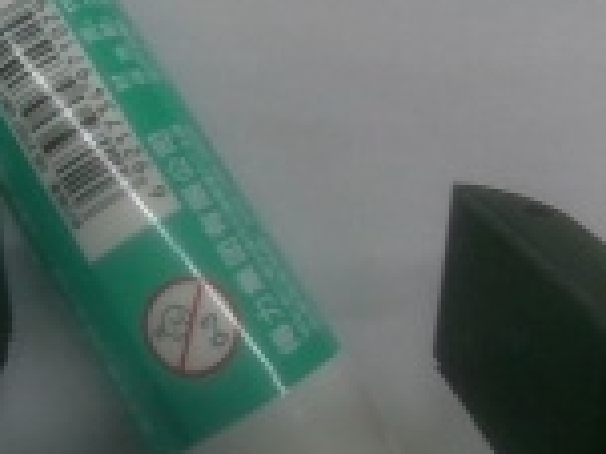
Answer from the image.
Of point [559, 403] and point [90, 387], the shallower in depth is point [559, 403].
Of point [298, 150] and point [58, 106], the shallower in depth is point [58, 106].
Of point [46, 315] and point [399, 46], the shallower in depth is point [46, 315].
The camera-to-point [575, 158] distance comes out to 13 cm.
